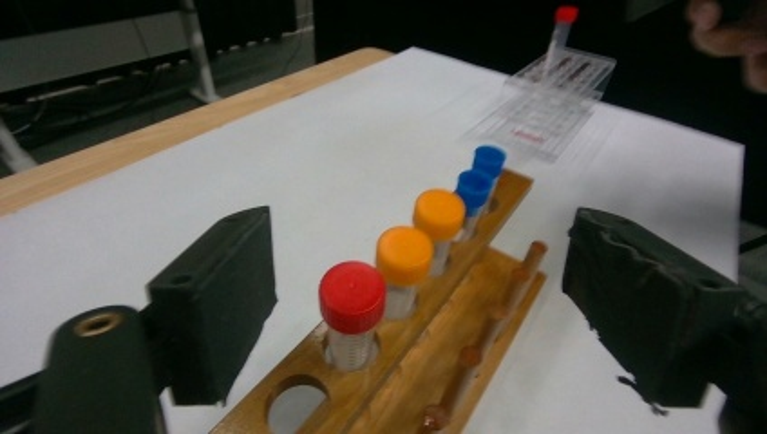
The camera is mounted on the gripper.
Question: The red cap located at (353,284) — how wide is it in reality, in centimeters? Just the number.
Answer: 1.9

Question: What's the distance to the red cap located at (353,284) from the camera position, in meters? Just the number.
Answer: 0.121

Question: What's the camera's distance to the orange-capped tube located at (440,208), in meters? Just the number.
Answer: 0.161

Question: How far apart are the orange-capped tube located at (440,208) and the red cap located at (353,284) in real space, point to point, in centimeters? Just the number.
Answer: 5.7

